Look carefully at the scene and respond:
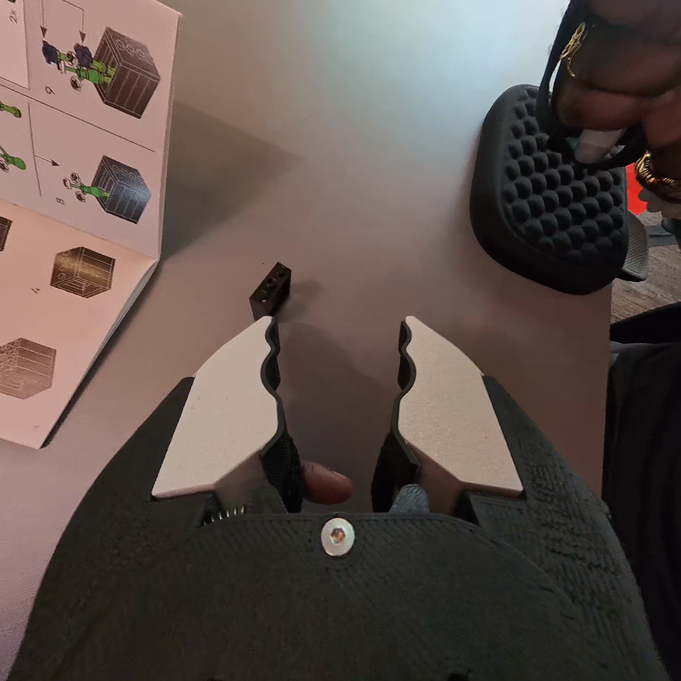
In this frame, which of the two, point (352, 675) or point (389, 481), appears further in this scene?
point (389, 481)

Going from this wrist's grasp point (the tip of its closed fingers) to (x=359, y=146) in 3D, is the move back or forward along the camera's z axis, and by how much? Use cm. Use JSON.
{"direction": "forward", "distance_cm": 6.7}

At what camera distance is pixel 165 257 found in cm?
16.0

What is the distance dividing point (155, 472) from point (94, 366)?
110mm

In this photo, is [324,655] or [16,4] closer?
[324,655]

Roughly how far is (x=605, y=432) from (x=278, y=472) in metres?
0.24

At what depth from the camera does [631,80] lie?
0.12 metres

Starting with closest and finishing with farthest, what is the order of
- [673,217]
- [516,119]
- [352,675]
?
[352,675] < [673,217] < [516,119]

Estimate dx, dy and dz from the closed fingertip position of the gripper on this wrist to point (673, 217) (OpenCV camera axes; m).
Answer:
(0.228, -0.074, 0.051)

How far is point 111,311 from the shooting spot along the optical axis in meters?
0.14

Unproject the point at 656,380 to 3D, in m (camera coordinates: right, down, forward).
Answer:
(0.228, 0.029, 0.206)

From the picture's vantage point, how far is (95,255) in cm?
14.8

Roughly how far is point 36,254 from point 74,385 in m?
0.07

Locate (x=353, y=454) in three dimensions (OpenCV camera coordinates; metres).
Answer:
(0.007, 0.061, 0.153)

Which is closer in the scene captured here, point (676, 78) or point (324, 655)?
point (324, 655)

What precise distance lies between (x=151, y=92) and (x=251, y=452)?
0.15m

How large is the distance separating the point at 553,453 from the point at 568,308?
193 millimetres

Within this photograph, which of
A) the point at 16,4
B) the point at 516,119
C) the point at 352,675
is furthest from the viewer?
the point at 516,119

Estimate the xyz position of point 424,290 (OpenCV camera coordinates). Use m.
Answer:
(0.055, -0.033, 0.189)

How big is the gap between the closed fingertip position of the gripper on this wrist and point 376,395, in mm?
51

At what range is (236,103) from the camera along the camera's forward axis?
197 millimetres

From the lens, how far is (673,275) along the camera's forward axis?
1339 millimetres

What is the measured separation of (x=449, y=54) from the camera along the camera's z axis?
0.26m

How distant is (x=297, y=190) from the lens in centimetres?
18.9

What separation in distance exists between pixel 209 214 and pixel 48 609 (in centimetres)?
17.6

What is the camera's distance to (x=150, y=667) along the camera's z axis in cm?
3.7

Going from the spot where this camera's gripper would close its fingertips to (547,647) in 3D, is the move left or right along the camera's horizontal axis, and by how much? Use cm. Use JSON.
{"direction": "right", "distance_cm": 2.8}
